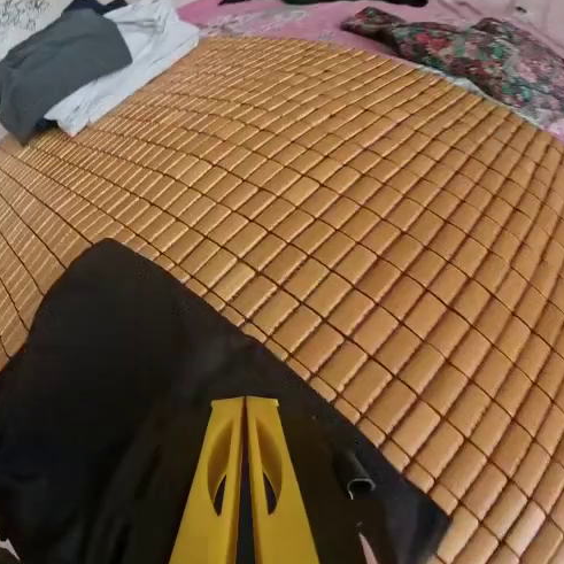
the point at (205,193) distance from lens:
39 centimetres
depth order the point at (373,454) vs the point at (290,540) - farther:
The point at (373,454)
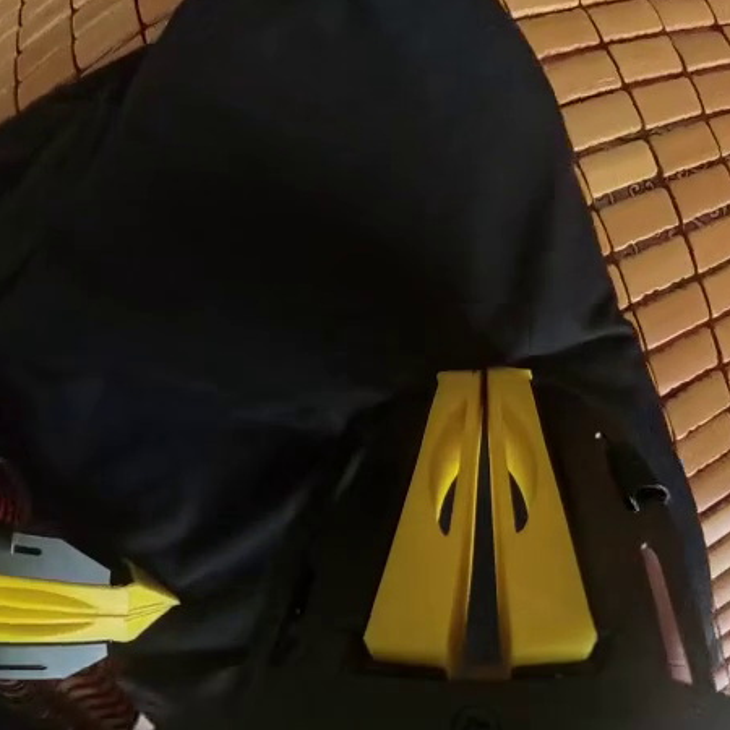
the point at (161,86) distance from lens:
14 centimetres
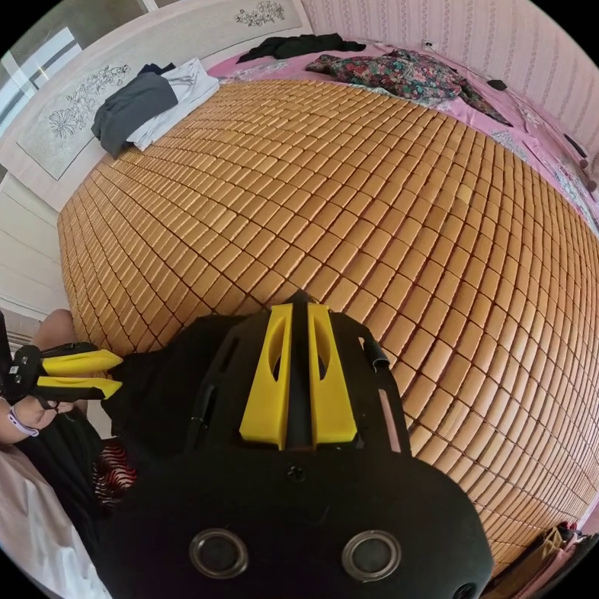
the point at (325,423) distance from lens:
6 centimetres
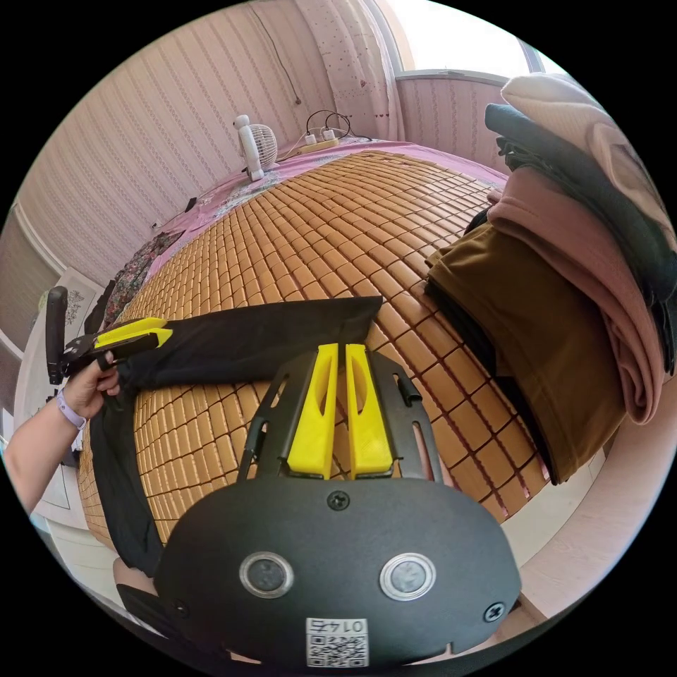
the point at (313,312) distance from lens:
20 centimetres
